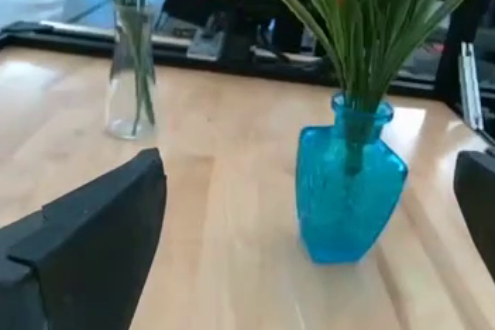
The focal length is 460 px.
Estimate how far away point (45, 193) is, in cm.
38.9
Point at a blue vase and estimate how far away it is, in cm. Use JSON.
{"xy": [353, 172], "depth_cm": 32.1}
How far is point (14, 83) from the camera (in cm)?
59.0
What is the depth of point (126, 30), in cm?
47.7
